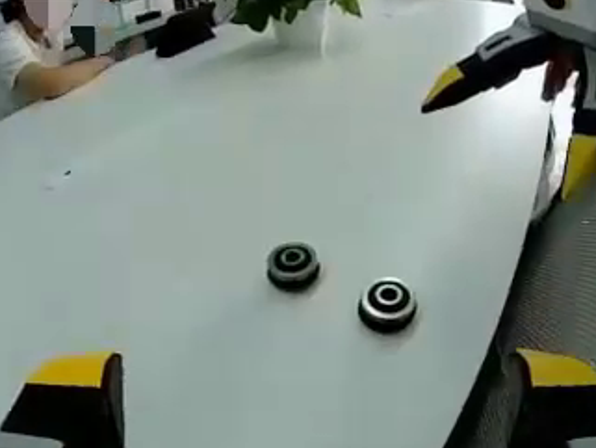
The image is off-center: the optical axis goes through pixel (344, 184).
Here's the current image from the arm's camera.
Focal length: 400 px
pos of the small round metal wheel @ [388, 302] relative to cam, x right, y down, z forward, in inches
Answer:
(1.6, 3.4, 10.8)
